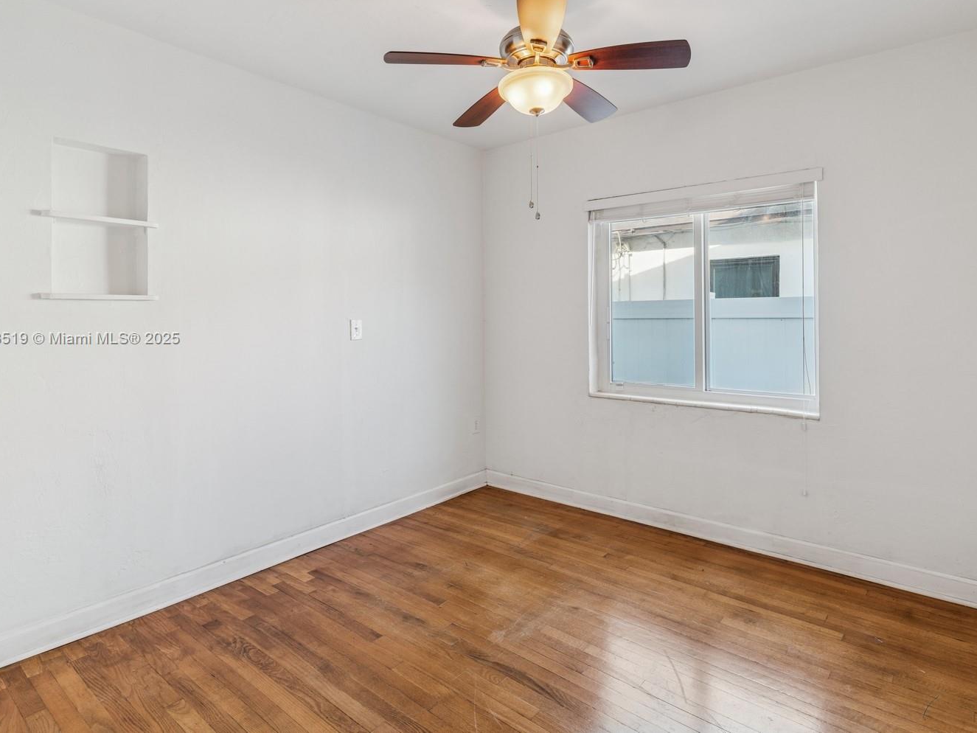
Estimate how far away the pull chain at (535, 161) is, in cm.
195.0
